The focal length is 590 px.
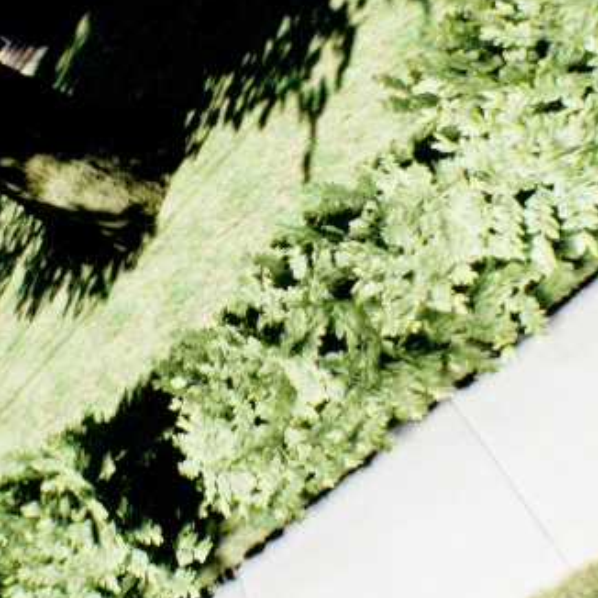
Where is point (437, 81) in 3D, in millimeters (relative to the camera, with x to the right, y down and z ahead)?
(946, -1526, 4085)

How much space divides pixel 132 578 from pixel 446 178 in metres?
4.09

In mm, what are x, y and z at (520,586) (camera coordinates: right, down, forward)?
(1159, 1518, 3811)

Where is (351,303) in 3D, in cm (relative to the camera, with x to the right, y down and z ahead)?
(34, 0, 431)

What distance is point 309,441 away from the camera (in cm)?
459

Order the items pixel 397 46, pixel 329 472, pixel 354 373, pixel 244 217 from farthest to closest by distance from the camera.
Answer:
pixel 244 217
pixel 397 46
pixel 329 472
pixel 354 373

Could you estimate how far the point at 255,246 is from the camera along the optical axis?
660 centimetres

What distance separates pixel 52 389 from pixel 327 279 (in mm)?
5831

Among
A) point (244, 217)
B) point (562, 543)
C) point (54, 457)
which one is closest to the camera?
point (562, 543)

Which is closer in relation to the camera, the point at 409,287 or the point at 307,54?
the point at 409,287

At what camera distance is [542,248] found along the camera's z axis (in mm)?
3837

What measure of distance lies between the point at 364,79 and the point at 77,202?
4.22 metres

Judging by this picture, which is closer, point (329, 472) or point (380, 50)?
point (329, 472)

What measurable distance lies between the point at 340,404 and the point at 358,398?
55 centimetres

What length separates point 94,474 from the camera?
5.13m

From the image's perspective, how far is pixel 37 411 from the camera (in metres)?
8.66

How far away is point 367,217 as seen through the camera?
171 inches

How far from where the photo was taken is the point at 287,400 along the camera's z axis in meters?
4.54

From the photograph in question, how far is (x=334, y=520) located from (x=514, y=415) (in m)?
1.51

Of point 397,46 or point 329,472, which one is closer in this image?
point 329,472

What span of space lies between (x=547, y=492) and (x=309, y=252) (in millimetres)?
2190

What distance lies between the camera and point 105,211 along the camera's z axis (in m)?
8.02

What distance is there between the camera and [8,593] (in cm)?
509
